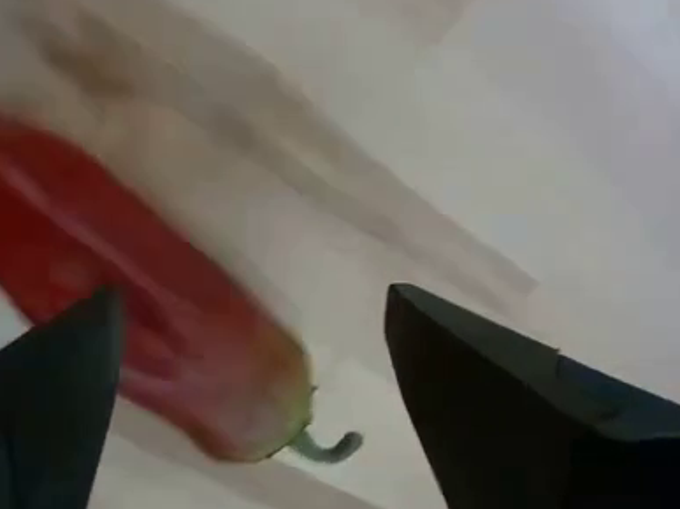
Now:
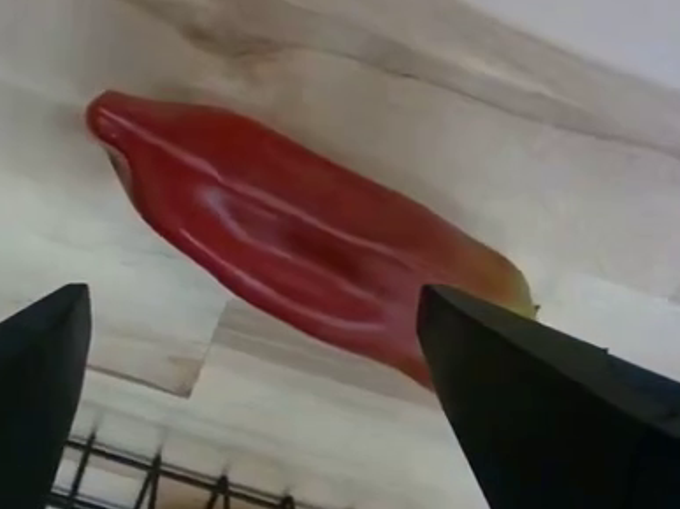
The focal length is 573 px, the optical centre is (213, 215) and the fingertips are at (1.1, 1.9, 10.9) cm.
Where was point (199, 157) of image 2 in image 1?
[28, 179]
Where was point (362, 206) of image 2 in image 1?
[179, 263]
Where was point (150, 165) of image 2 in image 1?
out of view
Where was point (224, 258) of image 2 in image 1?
[29, 290]
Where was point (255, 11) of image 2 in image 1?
[121, 53]
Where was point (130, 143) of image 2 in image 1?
out of view
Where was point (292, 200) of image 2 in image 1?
[115, 244]
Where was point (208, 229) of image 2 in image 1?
[19, 255]
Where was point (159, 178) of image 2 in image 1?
out of view
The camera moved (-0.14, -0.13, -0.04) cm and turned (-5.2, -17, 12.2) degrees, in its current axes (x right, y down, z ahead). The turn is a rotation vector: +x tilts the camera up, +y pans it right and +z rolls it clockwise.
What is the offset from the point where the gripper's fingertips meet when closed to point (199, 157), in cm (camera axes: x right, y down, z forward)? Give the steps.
Same point in image 1: (28, 179)
Lens distortion: small
Without the rotation = (28, 179) rotated by (5.2, 17, -12.2) degrees = (194, 150)
Shift in y = 150 - 157 = -7 px, too small to triangulate
Depth by eye ≈ 14.0 cm
Right of the camera = (x - centre x) · depth / focal length = (199 - 213) · 14.0 / 573 = -0.3 cm
Down from the camera = (y - centre y) · depth / focal length = (157 - 215) · 14.0 / 573 = -1.4 cm
From the fingertips = (right, down, depth) - fingertips = (-0.3, -1.4, 14.0) - (1.1, 1.9, 10.9) = (-1.4, -3.3, 3.1) cm
Between the fingers? no
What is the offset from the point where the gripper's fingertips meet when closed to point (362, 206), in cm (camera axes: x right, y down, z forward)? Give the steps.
Same point in image 1: (179, 263)
Lens distortion: small
Without the rotation = (179, 263) rotated by (5.2, 17, -12.2) degrees = (356, 199)
Shift in y = 199 - 206 = -7 px, too small to triangulate
Depth by eye ≈ 14.7 cm
Right of the camera = (x - centre x) · depth / focal length = (362 - 213) · 14.7 / 573 = 3.8 cm
Down from the camera = (y - centre y) · depth / focal length = (206 - 215) · 14.7 / 573 = -0.2 cm
From the fingertips = (right, down, depth) - fingertips = (3.8, -0.2, 14.7) - (1.1, 1.9, 10.9) = (2.7, -2.1, 3.8) cm
Between the fingers? no
